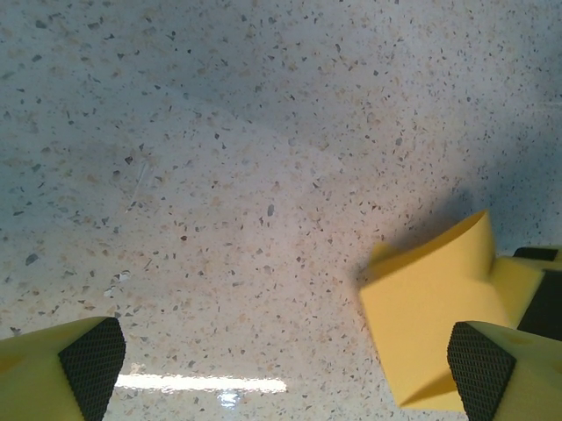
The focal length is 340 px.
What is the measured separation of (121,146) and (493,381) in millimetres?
137

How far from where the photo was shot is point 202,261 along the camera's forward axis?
0.150m

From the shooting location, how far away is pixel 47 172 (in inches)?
4.79

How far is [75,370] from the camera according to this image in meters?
0.074

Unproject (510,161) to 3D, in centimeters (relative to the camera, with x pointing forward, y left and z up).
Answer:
(23.5, -16.0, 3.4)

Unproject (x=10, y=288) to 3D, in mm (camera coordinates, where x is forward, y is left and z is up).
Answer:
(121, 97, -28)

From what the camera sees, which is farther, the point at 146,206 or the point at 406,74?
the point at 406,74

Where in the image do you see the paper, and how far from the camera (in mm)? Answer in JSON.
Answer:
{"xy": [430, 307], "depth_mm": 194}

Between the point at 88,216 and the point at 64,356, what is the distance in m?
0.070

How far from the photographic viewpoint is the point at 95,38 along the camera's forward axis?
0.405 feet

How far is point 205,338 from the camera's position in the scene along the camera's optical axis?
154 millimetres

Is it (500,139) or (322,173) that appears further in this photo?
(500,139)

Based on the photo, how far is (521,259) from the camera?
0.192m

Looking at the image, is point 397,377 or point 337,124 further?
point 397,377

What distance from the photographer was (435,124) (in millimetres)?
201

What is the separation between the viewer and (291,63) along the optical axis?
0.158m

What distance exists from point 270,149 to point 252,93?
2.6 centimetres

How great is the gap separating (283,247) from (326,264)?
0.027m
